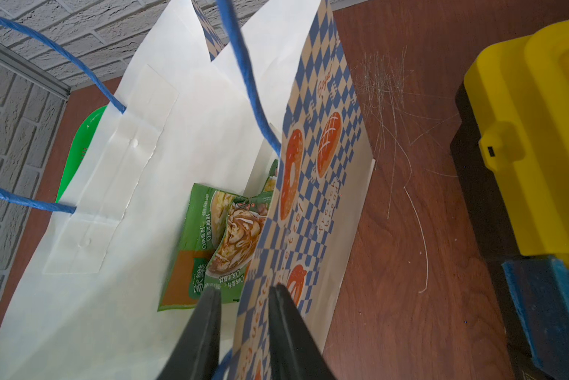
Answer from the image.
**Is the gripper more to the left than the white bag seen at (86,332) is? True or false?**
false

**Where is the white bag seen at (86,332) vertically relative to where my hand is pointing, in the wrist camera image, in inches? A rough figure will do. Spell it out.**
down five inches

**Still short of the white bag seen at (86,332) after the jaws advance 5.1 inches straight ahead? True or false?**
false

